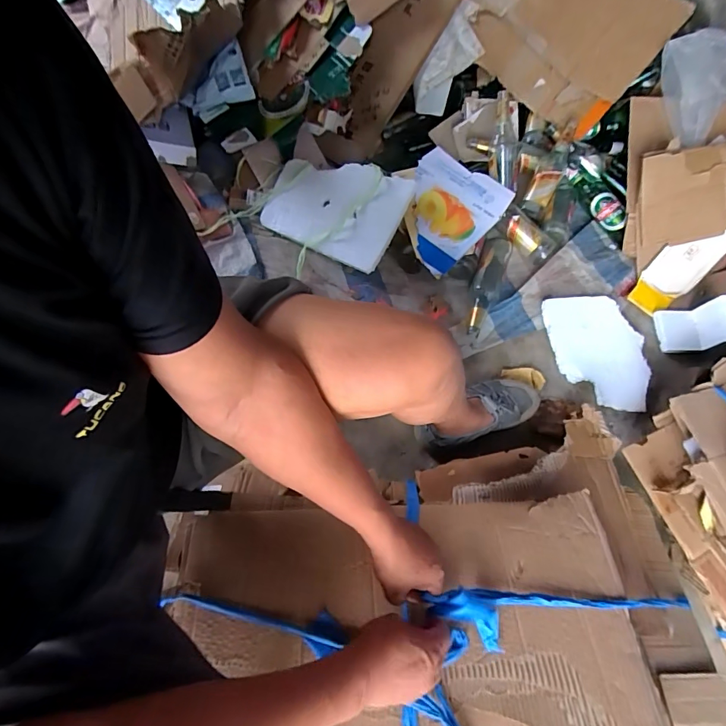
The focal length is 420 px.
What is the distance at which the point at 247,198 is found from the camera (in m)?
1.165

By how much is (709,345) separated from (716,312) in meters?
0.076

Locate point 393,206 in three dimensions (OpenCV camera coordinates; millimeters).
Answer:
(76, -387, 1027)

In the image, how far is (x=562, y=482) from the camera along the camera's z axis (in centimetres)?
74.7

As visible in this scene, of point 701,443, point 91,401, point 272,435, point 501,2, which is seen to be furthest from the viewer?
point 501,2

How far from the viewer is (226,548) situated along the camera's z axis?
0.638 m

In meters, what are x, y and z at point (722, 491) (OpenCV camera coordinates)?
(0.604, 0.215, 0.699)

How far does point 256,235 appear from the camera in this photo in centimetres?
112.6

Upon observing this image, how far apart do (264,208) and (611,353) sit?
3.117 feet

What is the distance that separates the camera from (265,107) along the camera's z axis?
4.222 ft

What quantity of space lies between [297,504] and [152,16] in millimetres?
1791

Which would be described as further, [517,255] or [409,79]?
[409,79]

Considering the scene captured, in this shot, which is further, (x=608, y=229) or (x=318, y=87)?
(x=318, y=87)

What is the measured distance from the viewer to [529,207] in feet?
3.572

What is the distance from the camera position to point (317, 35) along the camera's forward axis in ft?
4.031

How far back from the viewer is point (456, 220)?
101.4 centimetres

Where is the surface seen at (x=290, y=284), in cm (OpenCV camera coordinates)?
(-7.7, -8.4, 44.6)

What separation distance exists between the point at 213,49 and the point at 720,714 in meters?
1.788

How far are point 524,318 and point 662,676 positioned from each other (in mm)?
685

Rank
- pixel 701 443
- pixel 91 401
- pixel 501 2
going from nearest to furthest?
1. pixel 91 401
2. pixel 701 443
3. pixel 501 2

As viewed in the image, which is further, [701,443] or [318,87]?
[318,87]

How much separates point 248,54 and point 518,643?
159.2cm

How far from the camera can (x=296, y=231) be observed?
3.636 feet
